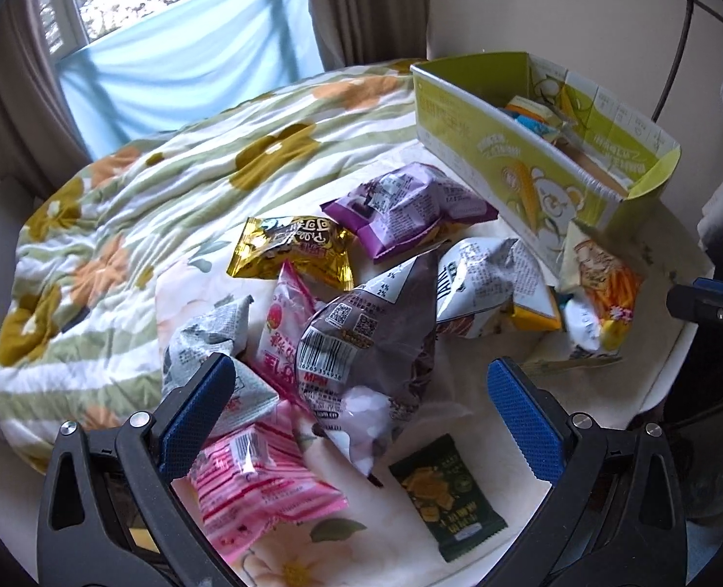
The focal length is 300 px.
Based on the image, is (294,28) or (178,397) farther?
(294,28)

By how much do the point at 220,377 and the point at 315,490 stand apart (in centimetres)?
10.5

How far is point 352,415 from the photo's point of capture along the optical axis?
5.29 inches

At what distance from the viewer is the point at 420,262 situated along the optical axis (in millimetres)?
146

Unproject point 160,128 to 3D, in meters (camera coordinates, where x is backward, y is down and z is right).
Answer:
(-0.962, -0.718, -0.905)

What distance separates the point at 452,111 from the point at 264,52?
48.33 inches

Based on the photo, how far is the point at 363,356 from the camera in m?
0.147

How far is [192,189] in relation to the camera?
714mm

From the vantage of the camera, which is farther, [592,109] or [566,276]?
[592,109]

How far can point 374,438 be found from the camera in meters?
0.128

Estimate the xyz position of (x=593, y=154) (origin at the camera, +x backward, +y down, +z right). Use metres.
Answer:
(-0.324, -0.207, 0.361)

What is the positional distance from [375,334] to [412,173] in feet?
0.542

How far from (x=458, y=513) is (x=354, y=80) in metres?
1.122

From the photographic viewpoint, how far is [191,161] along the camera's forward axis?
0.731 m

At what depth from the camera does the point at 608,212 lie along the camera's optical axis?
0.164 m

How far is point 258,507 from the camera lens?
0.142 meters

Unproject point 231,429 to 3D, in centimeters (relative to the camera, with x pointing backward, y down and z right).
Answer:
(-18.3, 9.8, -9.2)

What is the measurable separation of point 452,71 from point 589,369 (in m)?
0.397

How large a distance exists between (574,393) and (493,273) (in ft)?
0.451

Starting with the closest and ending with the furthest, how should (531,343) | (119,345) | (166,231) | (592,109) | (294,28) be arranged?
(531,343) < (592,109) < (119,345) < (166,231) < (294,28)

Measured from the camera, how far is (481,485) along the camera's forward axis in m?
0.181

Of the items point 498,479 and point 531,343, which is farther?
point 531,343

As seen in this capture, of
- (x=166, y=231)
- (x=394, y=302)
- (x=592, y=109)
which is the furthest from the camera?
(x=166, y=231)
